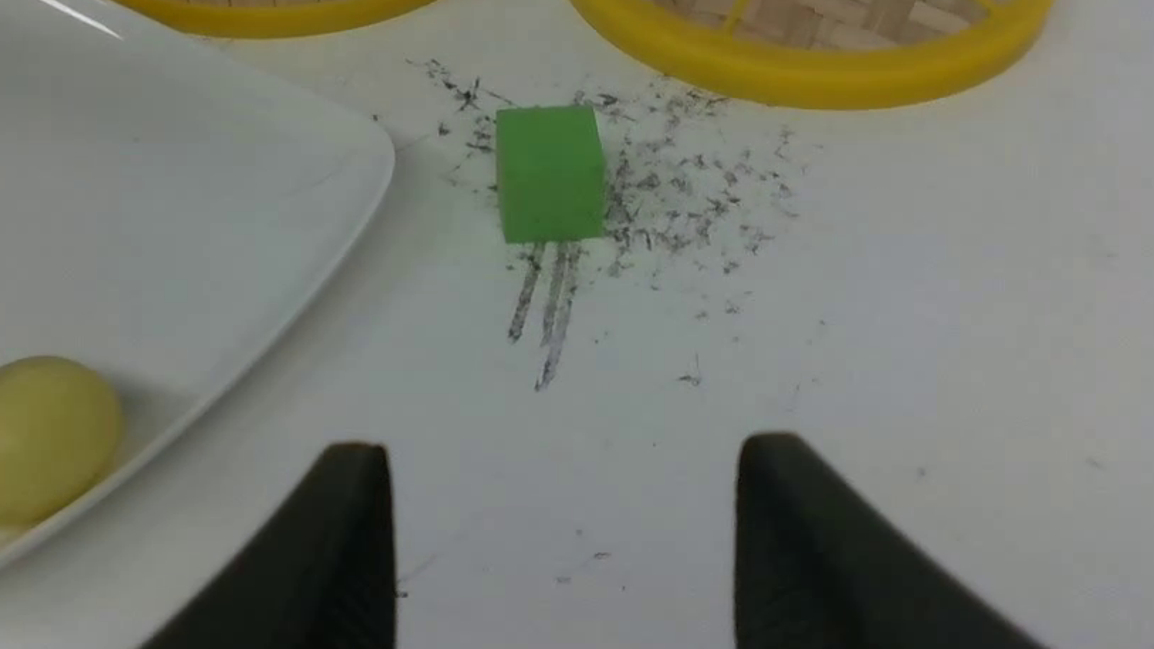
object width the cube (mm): 37
